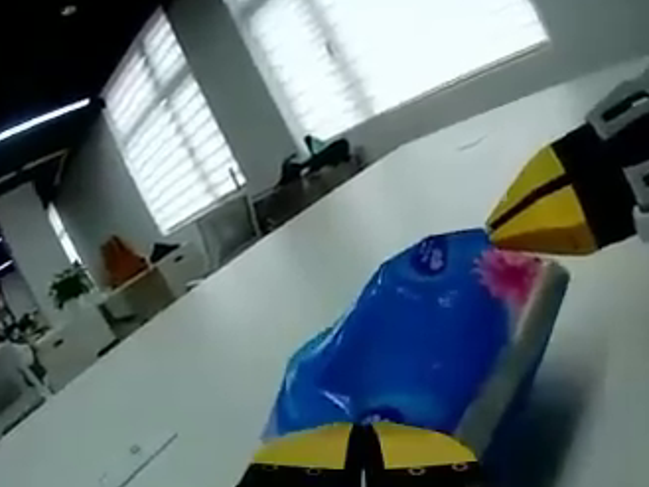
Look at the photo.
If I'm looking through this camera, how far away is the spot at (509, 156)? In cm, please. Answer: Close to 66.4 centimetres.
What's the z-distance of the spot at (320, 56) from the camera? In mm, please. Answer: The spot at (320, 56) sits about 2686 millimetres away.
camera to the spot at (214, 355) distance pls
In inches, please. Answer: Maybe 19.4 inches.
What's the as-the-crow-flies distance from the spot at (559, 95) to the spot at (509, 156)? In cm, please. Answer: roughly 59.7 centimetres
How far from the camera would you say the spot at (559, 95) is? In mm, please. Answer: It's 1039 millimetres away.
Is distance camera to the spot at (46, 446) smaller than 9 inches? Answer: no
